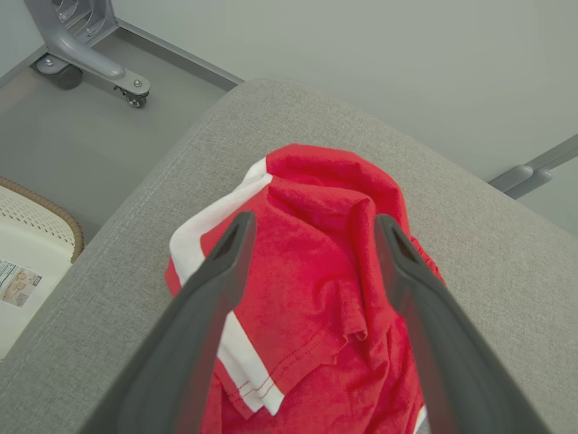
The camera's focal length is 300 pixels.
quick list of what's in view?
red and white fabric, gripper fingers, grey surface, cream bin, caster wheels, grey panels
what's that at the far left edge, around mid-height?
part of a cream-coloured basket or bin
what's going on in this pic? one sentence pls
A red and white piece of fabric lies crumpled on a grey textured surface, with two dark gripper fingers in front of it.
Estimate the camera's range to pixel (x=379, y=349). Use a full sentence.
In this image, the depth of pixel (x=379, y=349) is roughly 17.5 cm.
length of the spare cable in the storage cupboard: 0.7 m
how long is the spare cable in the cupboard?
The spare cable is 0.7 m long.
